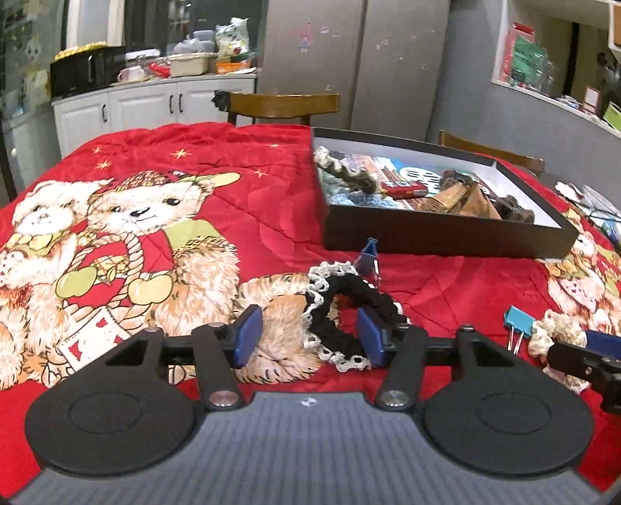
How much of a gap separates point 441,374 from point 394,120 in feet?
4.85

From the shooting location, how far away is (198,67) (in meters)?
1.39

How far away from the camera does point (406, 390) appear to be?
62 millimetres

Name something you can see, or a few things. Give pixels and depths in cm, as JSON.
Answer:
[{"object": "white counter", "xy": [155, 101], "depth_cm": 136.1}, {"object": "blue binder clip", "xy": [369, 258], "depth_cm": 20.5}, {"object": "black shallow box", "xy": [439, 233], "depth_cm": 22.5}, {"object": "red quilt", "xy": [233, 155], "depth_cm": 37.3}]

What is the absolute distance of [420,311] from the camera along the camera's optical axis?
188 mm

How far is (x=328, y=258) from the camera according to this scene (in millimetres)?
223

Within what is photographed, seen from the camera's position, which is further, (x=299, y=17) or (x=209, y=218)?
(x=299, y=17)

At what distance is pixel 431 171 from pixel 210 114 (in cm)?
149.1

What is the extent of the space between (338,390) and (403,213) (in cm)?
13.6

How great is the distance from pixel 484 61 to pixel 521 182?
1.15m

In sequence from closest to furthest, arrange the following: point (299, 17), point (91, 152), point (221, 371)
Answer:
point (221, 371) → point (91, 152) → point (299, 17)

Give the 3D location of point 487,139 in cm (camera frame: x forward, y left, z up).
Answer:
(111.9, -83.0, 49.5)

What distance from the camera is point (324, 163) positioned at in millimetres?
253

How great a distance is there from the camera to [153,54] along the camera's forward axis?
1.43m

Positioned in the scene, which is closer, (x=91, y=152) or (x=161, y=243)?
(x=161, y=243)

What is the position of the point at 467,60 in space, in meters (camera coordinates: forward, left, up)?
(1.112, -0.805, 0.948)

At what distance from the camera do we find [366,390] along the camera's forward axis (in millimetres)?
137

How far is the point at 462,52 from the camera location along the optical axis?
3.697 ft
